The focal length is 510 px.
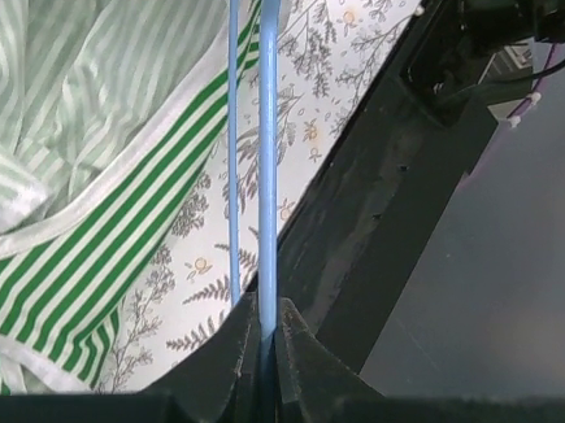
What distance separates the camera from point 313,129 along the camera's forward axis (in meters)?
0.382

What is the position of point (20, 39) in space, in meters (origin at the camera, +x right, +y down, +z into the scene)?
(-0.127, -0.083, 0.248)

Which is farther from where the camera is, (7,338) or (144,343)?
(144,343)

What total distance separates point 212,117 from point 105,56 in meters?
0.074

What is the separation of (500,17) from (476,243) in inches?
7.58

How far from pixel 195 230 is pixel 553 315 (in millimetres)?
410

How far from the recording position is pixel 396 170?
1.387 feet

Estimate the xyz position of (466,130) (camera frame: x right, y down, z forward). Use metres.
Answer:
(0.165, -0.072, 0.464)

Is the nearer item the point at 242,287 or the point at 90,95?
the point at 90,95

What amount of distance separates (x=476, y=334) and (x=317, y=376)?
436mm

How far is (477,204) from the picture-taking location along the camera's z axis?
47.4 cm

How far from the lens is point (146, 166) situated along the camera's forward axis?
0.287m

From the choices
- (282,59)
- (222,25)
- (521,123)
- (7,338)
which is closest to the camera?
(7,338)

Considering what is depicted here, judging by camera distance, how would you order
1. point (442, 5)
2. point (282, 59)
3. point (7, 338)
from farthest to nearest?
1. point (442, 5)
2. point (282, 59)
3. point (7, 338)

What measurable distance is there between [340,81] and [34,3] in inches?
8.39

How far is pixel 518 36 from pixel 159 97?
11.62 inches

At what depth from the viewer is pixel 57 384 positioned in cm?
25.9

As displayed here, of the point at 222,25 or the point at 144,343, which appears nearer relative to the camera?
the point at 144,343

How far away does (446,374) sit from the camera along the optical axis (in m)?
0.454

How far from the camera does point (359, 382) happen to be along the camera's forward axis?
8.0 cm

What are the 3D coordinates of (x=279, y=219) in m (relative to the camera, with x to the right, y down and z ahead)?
(-0.002, 0.006, 0.367)

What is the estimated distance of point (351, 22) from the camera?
15.76 inches

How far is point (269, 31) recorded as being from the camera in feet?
0.381
